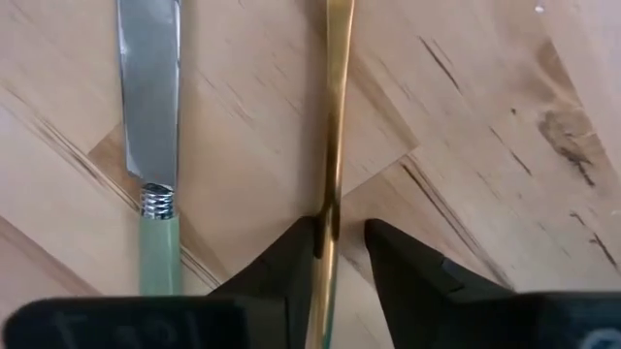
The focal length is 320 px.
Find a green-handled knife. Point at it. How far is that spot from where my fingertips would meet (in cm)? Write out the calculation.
Where the fingertips would meet: at (347, 227), depth ~ 10.9 cm
Green-handled knife: at (149, 30), depth ~ 7.6 cm
Ahead = object depth - fingertip depth = 7.6 - 10.9 = -3.3 cm
Right of the fingertips ~ -5.1 cm
Down from the fingertips ~ -5.4 cm
Distance = sqrt(ahead**2 + right**2 + down**2) = sqrt((-3.3)**2 + (-5.1)**2 + (-5.4)**2) = 8.1 cm
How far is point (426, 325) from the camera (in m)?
0.064
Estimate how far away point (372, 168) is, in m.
0.089
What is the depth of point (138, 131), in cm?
8.5
